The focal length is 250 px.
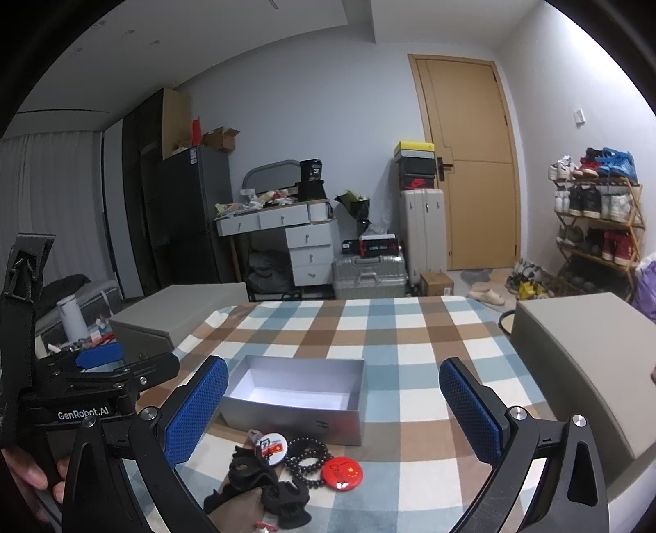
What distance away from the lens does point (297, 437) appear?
250 mm

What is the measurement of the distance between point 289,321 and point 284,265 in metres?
1.57

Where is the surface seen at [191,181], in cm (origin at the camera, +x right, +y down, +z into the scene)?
(-122.2, -87.6, 176.3)

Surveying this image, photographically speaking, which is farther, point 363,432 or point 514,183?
point 514,183

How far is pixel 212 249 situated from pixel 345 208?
1.19 m

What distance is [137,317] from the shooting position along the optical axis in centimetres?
59.1

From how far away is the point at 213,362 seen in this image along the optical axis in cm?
9.7

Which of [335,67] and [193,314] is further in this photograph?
[335,67]

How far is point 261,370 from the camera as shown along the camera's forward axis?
0.35 m

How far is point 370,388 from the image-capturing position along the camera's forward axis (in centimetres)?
34.8

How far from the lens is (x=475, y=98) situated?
5.122ft

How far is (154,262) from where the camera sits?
2170mm

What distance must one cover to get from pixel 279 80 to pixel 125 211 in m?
2.18

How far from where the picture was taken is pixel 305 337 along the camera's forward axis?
0.52 m

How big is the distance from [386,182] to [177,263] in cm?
206.2

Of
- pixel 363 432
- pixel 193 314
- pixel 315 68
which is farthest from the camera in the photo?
pixel 315 68

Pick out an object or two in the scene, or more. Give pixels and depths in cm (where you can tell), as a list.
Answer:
- black bead bracelet (308, 459)
- red badge (341, 474): 20.5 cm
- white badge (271, 447): 23.3 cm
- empty silver box (295, 414): 24.7 cm

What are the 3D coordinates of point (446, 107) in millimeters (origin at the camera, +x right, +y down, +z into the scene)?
(981, -1567, 1667)
